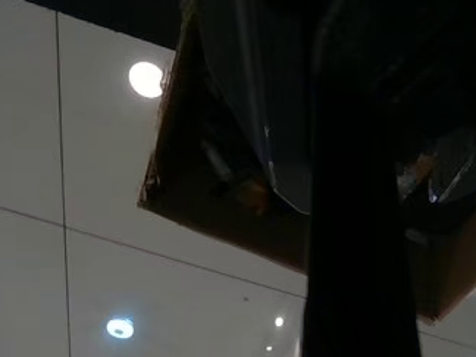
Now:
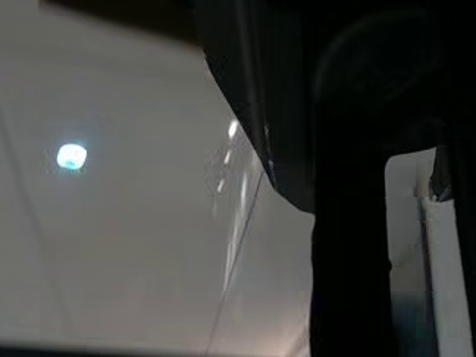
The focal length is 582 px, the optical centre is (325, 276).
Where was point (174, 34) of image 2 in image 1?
[261, 245]
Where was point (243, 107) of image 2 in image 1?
on the gripper
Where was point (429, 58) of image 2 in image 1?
on the gripper
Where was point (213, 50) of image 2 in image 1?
on the gripper
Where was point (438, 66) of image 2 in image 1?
on the gripper
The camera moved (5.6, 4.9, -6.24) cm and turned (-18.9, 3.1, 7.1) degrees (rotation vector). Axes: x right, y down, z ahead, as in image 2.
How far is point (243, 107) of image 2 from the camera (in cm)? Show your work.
Same point in image 1: it moves with the camera, so can't triangulate
Depth by eye ≈ 6.5 cm
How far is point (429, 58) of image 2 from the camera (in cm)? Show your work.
Same point in image 1: it moves with the camera, so can't triangulate
Depth by eye ≈ 6.6 cm
